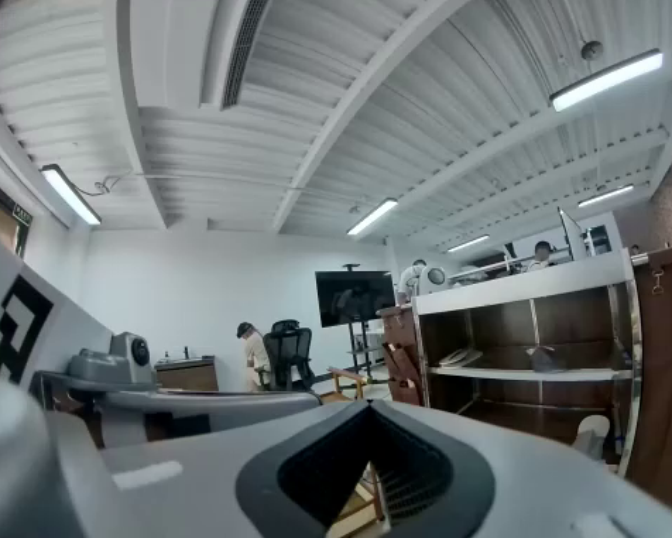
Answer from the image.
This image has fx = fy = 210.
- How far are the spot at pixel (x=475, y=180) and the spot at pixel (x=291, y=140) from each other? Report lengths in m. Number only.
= 2.74
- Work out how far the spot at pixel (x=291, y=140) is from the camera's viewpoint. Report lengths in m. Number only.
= 2.12
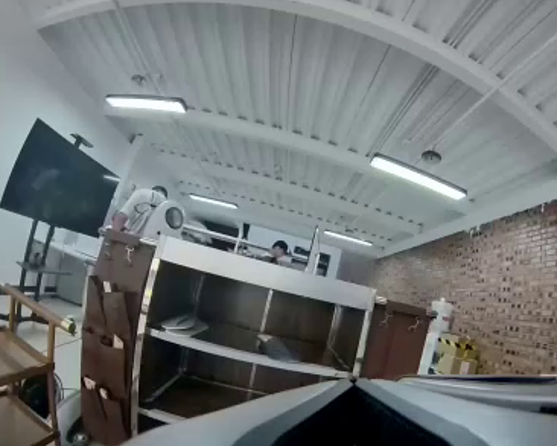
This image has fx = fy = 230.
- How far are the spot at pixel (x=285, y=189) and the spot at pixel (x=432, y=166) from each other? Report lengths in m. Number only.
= 2.70
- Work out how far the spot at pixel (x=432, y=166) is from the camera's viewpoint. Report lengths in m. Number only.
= 2.48
